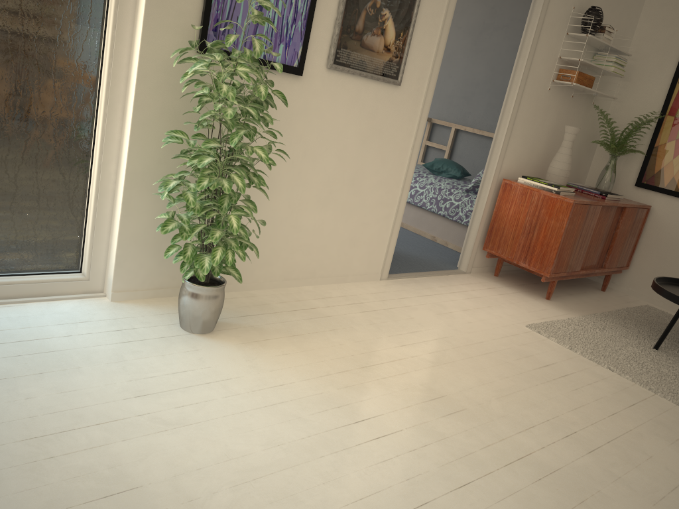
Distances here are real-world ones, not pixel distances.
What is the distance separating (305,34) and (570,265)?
2443 millimetres

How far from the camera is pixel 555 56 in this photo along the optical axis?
4089mm

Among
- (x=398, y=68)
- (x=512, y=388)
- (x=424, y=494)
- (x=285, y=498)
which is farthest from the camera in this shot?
(x=398, y=68)

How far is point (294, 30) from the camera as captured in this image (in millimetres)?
2680

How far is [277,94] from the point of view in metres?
2.30

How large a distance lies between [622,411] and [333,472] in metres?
1.53

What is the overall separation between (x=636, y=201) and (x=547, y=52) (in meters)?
1.49

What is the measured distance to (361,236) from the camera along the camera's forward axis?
136 inches

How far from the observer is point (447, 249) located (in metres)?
4.89

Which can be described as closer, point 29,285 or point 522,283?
point 29,285

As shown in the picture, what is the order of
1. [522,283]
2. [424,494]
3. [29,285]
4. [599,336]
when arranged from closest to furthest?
[424,494] → [29,285] → [599,336] → [522,283]

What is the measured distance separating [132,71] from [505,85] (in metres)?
4.09

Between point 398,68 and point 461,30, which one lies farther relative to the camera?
point 461,30

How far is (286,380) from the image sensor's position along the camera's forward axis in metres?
2.25

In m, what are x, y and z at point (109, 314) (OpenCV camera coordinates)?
(-0.96, 0.27, 2.45)

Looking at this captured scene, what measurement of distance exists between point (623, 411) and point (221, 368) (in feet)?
5.82

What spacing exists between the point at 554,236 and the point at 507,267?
0.83 metres

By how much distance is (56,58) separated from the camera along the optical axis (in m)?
2.22

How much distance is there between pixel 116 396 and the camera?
1.91 meters

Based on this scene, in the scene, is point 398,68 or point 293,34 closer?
point 293,34

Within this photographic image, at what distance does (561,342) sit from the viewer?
328cm

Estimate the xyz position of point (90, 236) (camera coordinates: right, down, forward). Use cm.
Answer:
(-106, -6, 251)

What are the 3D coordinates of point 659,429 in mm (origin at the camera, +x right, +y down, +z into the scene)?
(1375, 770, 2528)
